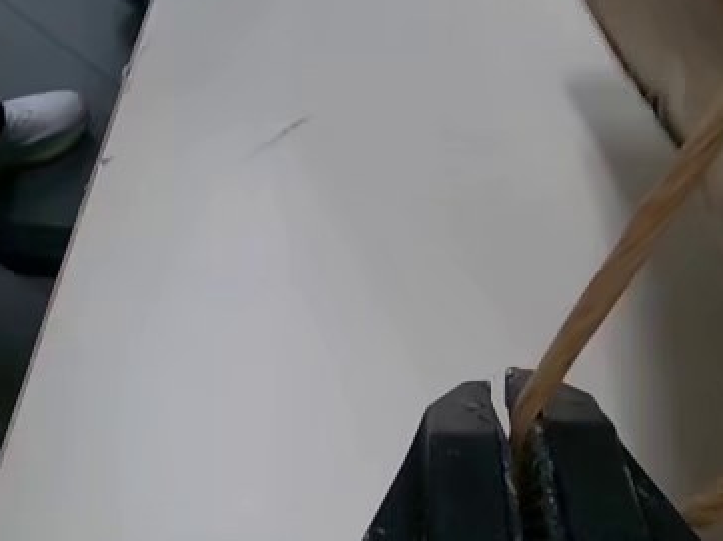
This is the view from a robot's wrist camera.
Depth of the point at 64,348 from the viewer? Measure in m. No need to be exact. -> It's about 0.17 m away.
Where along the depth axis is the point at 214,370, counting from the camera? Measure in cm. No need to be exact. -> It's roughly 17 cm from the lens.
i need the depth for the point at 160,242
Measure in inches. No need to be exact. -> About 7 in from the camera.
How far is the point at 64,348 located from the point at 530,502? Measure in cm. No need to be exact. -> Roughly 12 cm.
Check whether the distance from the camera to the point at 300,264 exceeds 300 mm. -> no
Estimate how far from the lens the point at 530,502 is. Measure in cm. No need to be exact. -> Roughly 7 cm.
